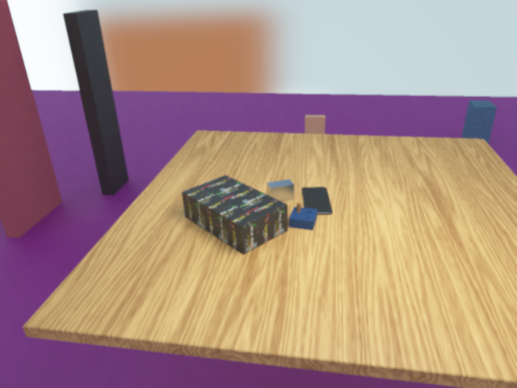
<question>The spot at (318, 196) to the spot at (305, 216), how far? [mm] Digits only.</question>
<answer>158</answer>
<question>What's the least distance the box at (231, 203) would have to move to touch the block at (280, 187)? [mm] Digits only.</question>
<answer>72</answer>
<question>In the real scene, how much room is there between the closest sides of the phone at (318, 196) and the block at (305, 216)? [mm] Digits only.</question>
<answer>8</answer>
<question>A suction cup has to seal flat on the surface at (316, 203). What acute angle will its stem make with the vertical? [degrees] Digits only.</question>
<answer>0</answer>
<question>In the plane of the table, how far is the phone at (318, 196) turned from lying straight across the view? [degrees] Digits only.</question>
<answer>88</answer>
